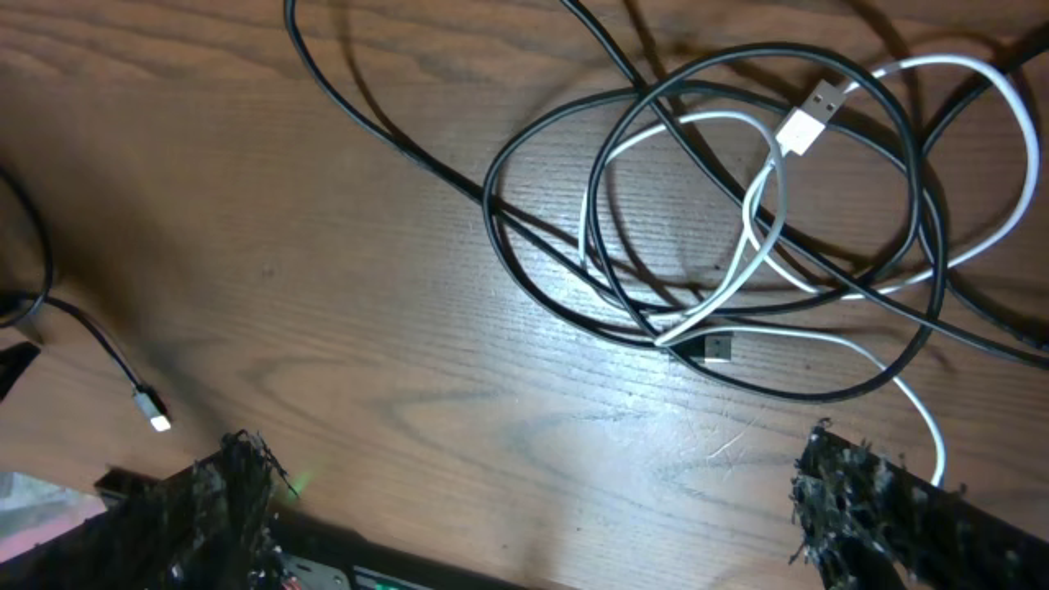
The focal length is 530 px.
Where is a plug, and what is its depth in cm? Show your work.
Position in the image: (148, 400)
Opposite edges: (137, 385), (167, 430)
Apparent size = √((167 − 137)² + (430 − 385)²) = 54 px
Actual size ≈ 4.9 cm
Depth = focal length × actual size ÷ apparent size = 530 × 4.9 ÷ 54 = 48.1 cm
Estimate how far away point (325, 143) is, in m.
0.285
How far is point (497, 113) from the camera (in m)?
0.250
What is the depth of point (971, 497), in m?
0.272
